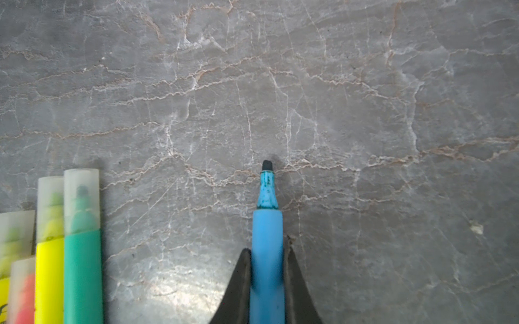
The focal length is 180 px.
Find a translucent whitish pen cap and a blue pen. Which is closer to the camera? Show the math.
Translucent whitish pen cap: pixel (82, 179), depth ≈ 11.0 cm
Blue pen: pixel (267, 292), depth ≈ 8.1 cm
Compare the depths: 8.1 < 11.0
Closer to the camera: blue pen
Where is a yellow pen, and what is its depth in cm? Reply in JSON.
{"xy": [49, 290], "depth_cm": 10.2}
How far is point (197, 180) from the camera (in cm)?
11.3
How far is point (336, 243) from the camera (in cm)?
9.9
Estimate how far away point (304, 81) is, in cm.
11.4
